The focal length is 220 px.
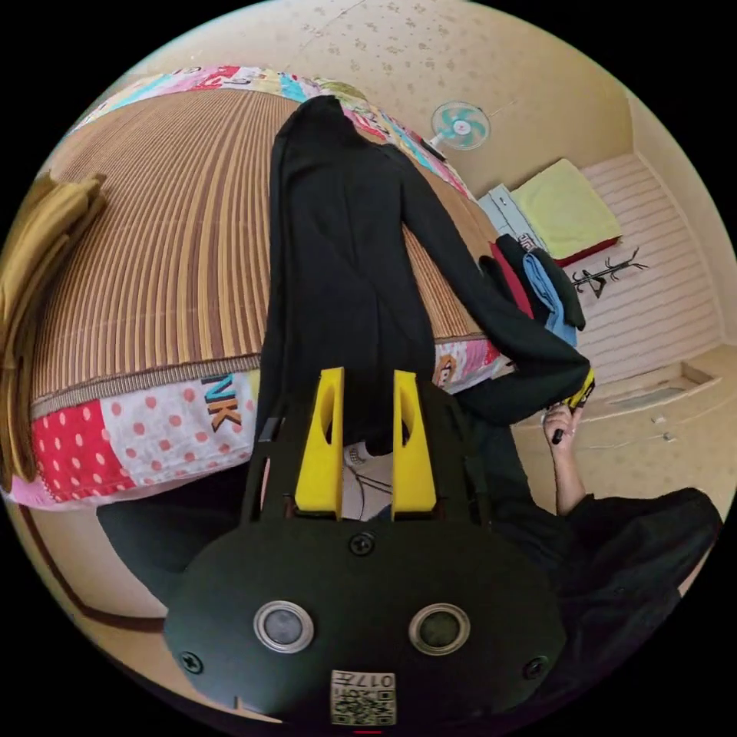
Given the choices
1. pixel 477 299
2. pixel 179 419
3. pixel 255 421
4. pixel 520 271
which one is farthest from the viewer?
pixel 520 271

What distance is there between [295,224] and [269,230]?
42 millimetres

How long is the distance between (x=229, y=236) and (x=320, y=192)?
0.627ft

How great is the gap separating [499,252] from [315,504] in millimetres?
1039

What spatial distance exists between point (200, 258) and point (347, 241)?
214 millimetres

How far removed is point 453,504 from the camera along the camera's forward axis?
0.199 feet

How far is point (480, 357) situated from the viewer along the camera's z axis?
21.39 inches

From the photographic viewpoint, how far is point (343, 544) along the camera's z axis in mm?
46

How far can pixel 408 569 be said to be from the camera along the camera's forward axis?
0.133ft

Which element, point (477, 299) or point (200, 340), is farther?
point (477, 299)

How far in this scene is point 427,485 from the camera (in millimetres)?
67

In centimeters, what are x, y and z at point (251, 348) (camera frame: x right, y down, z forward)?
(-12.3, -2.8, 20.0)

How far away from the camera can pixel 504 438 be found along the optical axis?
1.774 feet

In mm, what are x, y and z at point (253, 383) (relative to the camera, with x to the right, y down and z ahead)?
(-121, 8, 202)

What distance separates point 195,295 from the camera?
17.0cm

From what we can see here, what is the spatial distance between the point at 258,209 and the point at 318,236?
0.103m

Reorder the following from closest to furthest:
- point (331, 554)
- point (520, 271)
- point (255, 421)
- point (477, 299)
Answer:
point (331, 554)
point (255, 421)
point (477, 299)
point (520, 271)

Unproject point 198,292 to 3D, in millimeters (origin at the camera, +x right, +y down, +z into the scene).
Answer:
(-181, -86, 172)

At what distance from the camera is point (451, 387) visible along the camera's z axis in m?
0.506

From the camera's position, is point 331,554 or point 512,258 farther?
point 512,258

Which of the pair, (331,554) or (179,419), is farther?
(179,419)

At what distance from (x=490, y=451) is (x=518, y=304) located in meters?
0.590

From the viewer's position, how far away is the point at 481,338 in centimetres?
53.7
